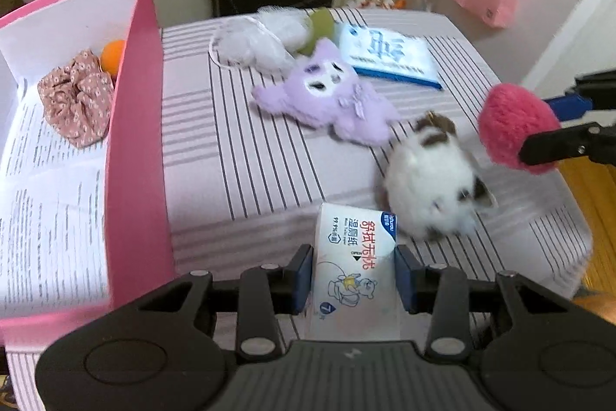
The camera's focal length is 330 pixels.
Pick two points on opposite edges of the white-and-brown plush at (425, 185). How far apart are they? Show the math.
Actual size ≈ 6.9 cm
Endpoints: (389, 206), (473, 159)
Size in pixels = √((473 − 389)² + (206 − 159)²) = 96 px
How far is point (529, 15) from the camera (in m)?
0.76
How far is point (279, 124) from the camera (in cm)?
27.8
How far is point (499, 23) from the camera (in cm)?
82.8
